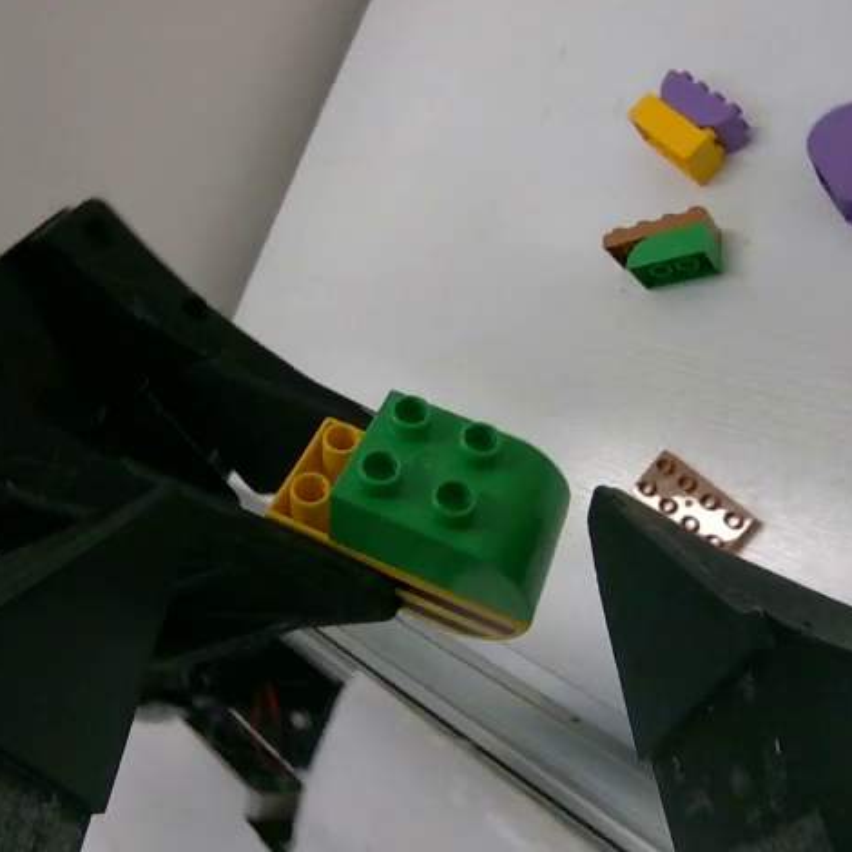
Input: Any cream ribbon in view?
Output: Nope
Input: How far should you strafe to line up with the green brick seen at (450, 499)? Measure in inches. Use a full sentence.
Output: The lateral offset of the green brick seen at (450, 499) from the gripper fingertips is 0.5 in right.
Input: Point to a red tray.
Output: I don't see the red tray anywhere in the frame.
